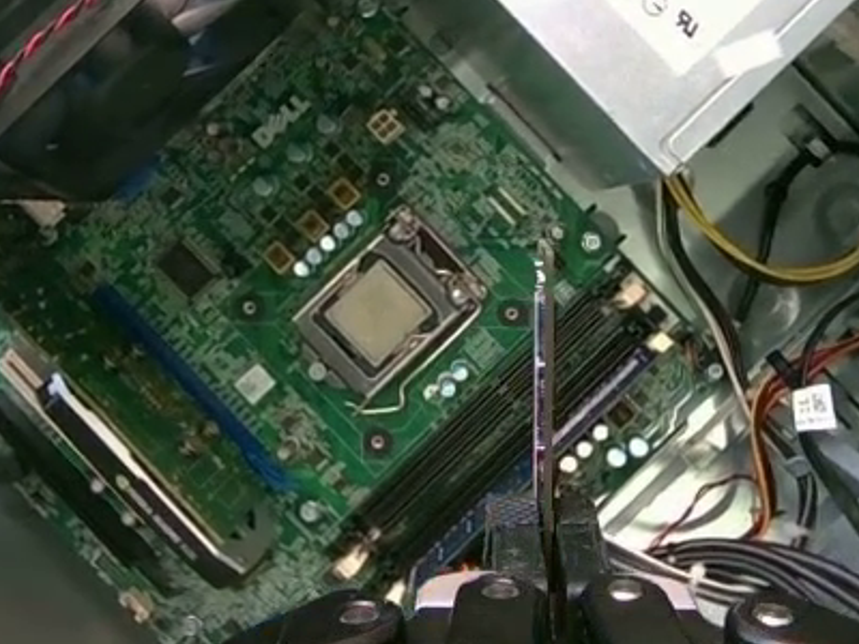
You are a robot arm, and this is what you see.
Width-wise, the CPU socket comes in at 6.6 cm.
